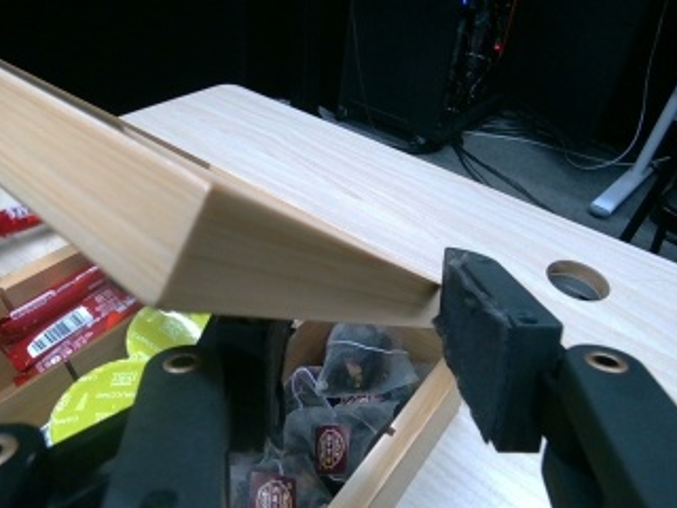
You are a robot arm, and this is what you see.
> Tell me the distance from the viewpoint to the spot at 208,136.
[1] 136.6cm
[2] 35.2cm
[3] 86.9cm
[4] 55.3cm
[4] 55.3cm
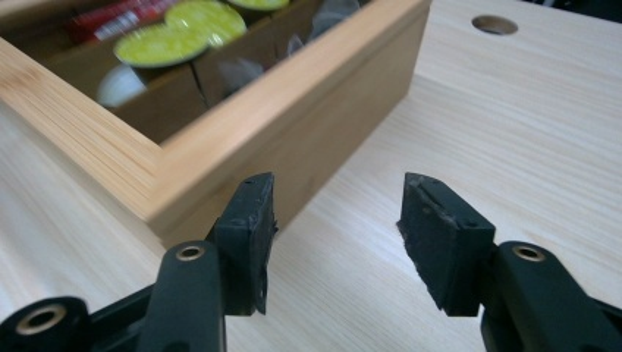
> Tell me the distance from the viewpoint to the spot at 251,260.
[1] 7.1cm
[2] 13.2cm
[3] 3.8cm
[1] 7.1cm
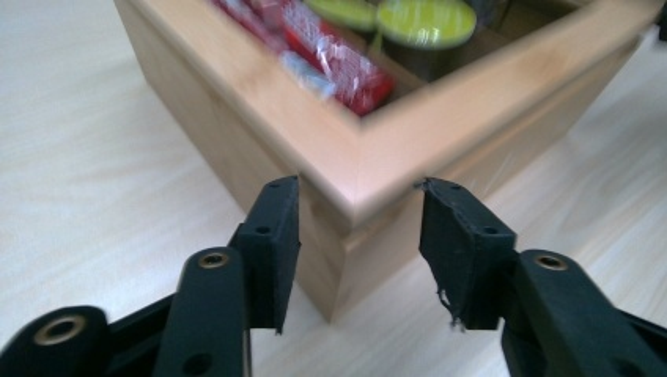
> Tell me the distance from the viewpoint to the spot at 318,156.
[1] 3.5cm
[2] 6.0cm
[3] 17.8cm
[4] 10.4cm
[4] 10.4cm
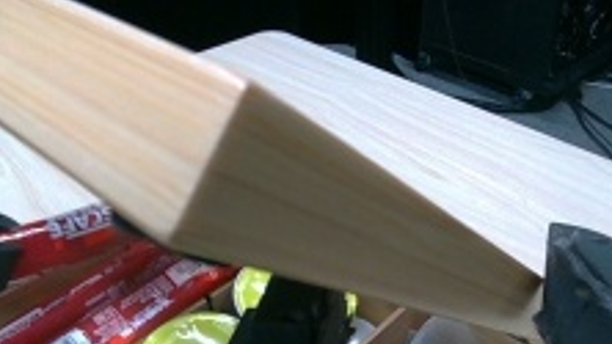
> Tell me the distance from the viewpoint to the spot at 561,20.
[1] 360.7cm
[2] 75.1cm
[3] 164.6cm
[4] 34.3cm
[3] 164.6cm
